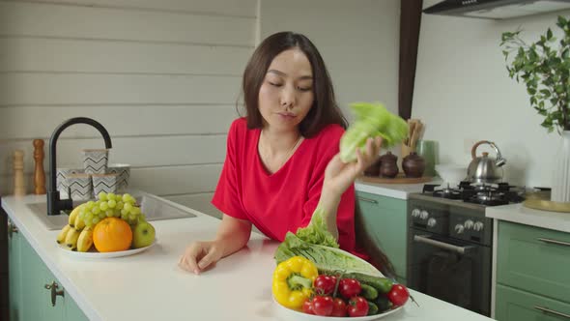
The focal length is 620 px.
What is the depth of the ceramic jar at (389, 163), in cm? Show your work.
Opposite edges: (389, 151), (389, 178)
Actual span ≈ 15.2 cm
Span in pixels = 178 − 151 = 27 px
Depth = focal length × actual span / span in pixels = 620 × 15.2 / 27 = 349.0 cm
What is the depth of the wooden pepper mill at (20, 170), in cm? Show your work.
Opposite edges: (19, 150), (19, 196)
Actual span ≈ 21.8 cm
Span in pixels = 196 − 150 = 46 px
Depth = focal length × actual span / span in pixels = 620 × 21.8 / 46 = 293.8 cm
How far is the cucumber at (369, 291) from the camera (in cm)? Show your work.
Opposite edges: (361, 285), (378, 295)
Actual span ≈ 3.8 cm
Span in pixels = √((378 − 361)² + (295 − 285)²) = 20 px
Depth = focal length × actual span / span in pixels = 620 × 3.8 / 20 = 117.8 cm
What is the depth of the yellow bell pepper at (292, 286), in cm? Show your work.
Opposite edges: (295, 256), (295, 310)
Actual span ≈ 10.7 cm
Span in pixels = 310 − 256 = 54 px
Depth = focal length × actual span / span in pixels = 620 × 10.7 / 54 = 122.9 cm
